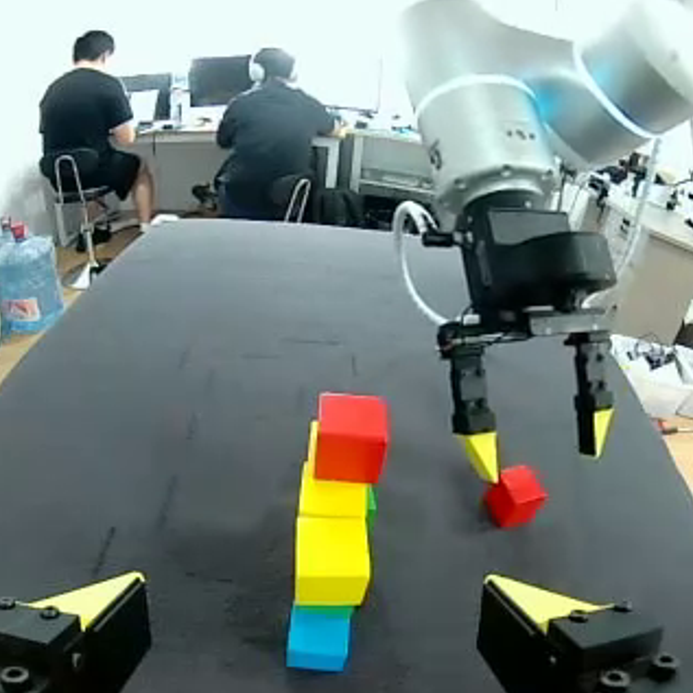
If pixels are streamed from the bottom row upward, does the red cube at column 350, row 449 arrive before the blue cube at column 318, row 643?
No
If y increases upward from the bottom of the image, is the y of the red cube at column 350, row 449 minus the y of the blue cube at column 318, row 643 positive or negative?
Positive
